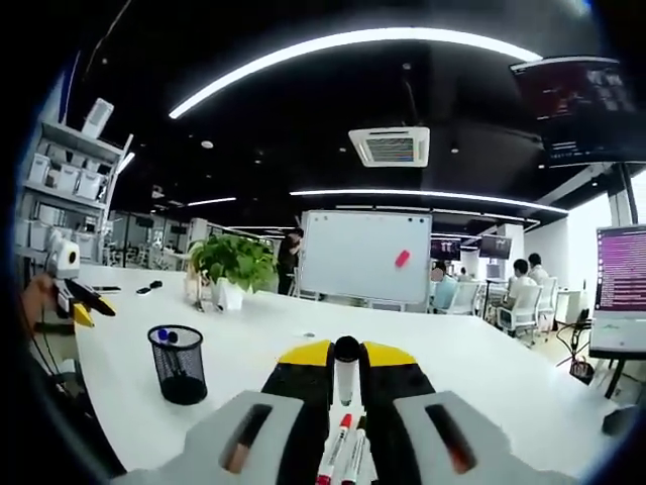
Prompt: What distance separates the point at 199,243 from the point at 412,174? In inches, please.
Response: about 136 inches

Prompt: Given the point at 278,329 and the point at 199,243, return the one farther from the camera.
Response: the point at 199,243

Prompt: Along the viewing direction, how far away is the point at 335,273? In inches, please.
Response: about 59 inches

